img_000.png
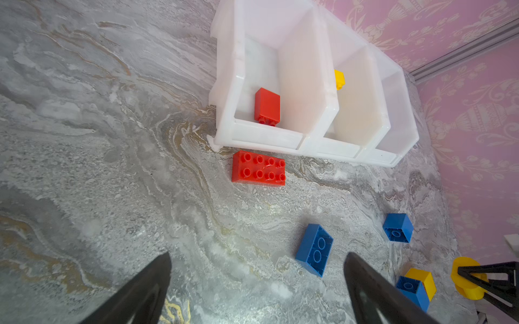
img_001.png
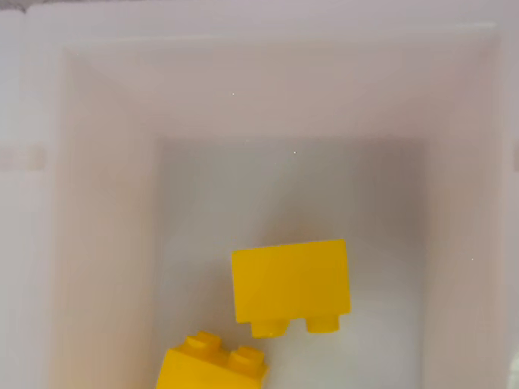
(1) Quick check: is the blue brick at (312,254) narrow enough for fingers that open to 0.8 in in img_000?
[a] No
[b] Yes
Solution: [a] No
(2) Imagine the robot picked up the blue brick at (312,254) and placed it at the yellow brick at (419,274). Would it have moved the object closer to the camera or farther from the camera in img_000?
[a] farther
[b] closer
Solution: [a] farther
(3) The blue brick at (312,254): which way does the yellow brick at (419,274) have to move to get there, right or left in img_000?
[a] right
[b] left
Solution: [b] left
